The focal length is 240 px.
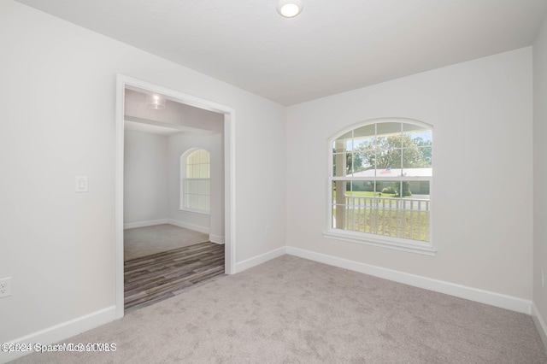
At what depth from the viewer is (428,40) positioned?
215 centimetres

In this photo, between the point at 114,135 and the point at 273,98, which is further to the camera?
the point at 273,98

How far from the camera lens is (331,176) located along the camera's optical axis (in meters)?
3.66

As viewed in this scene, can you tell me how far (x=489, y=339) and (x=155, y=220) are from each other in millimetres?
7020

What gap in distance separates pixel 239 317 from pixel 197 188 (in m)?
4.52

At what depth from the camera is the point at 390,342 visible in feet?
6.07

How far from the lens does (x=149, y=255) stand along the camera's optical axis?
407cm

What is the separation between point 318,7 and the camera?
5.69ft

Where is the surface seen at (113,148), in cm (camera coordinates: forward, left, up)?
(218, 143, 30)

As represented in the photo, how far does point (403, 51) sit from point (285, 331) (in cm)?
274

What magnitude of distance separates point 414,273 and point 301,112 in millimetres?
2722

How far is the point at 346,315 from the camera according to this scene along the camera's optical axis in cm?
221

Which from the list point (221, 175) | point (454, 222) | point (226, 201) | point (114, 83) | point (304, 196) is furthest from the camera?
point (221, 175)

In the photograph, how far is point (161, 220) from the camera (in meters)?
6.95

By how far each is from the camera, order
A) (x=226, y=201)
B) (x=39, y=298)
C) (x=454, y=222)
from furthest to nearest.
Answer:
(x=226, y=201) > (x=454, y=222) > (x=39, y=298)

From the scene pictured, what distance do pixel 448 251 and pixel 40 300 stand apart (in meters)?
3.73

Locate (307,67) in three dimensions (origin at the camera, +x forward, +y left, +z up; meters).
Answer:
(2.67, -0.37, 1.25)

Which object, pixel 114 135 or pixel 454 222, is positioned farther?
pixel 454 222

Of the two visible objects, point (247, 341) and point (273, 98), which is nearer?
point (247, 341)

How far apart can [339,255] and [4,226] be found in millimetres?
3416

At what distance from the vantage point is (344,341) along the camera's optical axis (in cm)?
186

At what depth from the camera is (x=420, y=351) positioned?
1.75 m

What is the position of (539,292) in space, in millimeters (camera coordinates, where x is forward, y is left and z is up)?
(2016, -2196, -913)
